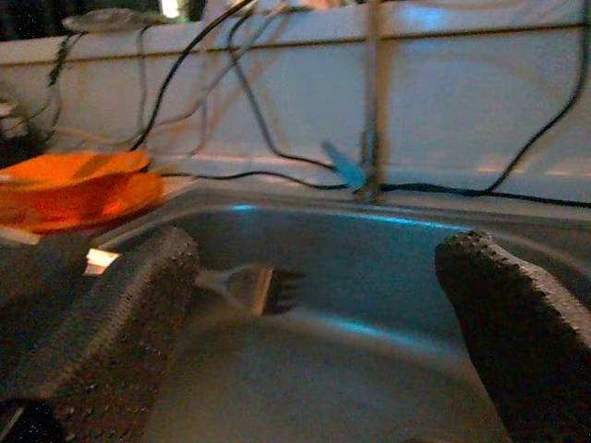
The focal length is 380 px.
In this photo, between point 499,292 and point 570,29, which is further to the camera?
point 570,29

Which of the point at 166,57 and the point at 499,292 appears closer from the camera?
the point at 499,292

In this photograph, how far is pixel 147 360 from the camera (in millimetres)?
69

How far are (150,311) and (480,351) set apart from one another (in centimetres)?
7.0

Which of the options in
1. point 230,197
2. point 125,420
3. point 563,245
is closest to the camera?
point 125,420

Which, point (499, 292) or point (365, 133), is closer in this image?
point (499, 292)

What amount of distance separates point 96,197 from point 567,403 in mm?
479

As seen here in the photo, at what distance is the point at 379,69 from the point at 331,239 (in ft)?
0.697

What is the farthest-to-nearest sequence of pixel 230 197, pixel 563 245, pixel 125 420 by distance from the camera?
pixel 230 197, pixel 563 245, pixel 125 420

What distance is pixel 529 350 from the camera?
67 millimetres

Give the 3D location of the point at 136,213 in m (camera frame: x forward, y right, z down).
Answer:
(0.470, -0.202, -0.003)

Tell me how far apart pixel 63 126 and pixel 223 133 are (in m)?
0.359

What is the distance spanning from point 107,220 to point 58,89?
15.58 inches

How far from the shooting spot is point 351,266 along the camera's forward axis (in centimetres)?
46.7

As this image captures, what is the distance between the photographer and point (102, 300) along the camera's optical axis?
0.064 m

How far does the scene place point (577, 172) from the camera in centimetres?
42.9

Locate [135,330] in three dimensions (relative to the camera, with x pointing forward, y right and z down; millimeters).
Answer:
(65, -28, 20)

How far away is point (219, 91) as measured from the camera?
0.547 meters

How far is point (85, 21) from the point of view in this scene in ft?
1.804

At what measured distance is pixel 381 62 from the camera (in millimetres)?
449

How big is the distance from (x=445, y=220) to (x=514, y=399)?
368 millimetres

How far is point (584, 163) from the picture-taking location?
42.5 cm

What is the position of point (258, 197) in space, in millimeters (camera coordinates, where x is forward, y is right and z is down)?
(515, -52, -26)
